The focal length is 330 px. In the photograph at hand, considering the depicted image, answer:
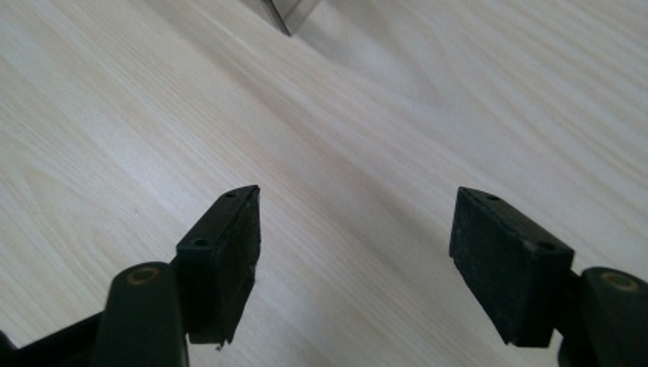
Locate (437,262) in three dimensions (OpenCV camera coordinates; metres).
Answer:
(0.055, 0.038, 0.160)

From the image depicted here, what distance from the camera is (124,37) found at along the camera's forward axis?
0.182 m

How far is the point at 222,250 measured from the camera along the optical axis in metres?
0.070

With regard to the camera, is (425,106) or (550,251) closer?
(550,251)

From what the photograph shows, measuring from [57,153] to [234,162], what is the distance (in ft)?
0.327

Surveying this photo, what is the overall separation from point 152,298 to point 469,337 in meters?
0.149

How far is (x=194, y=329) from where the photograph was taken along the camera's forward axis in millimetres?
71

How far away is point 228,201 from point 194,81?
114 mm

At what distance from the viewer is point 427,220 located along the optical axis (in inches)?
6.38

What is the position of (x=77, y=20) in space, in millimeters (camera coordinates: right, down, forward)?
(-138, -91, 185)

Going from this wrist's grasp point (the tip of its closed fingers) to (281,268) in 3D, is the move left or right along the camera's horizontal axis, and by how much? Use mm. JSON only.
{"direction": "left", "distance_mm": 30}

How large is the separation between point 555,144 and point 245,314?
6.84 inches

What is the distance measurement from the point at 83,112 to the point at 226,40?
88mm

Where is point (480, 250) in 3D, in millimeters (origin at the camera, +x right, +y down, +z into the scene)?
(40, 17, 85)

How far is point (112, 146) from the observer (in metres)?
0.178

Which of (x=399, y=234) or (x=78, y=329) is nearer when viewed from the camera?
(x=78, y=329)

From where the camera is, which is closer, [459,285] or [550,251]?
[550,251]

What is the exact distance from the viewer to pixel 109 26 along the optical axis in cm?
18.3

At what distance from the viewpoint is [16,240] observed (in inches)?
7.00

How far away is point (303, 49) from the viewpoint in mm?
174

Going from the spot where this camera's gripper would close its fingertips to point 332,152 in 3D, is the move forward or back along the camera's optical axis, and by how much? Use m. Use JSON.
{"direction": "forward", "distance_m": 0.056}

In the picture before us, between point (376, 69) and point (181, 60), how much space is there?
0.344ft

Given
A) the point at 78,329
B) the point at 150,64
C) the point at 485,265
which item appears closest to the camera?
the point at 78,329

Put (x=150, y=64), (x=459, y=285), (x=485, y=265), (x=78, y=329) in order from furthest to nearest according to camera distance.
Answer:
(x=150, y=64), (x=459, y=285), (x=485, y=265), (x=78, y=329)

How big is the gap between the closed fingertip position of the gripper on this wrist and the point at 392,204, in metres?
0.058

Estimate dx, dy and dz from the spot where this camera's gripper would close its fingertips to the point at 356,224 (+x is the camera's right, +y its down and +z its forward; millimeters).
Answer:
(8, 14, 52)

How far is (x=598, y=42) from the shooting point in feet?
0.534
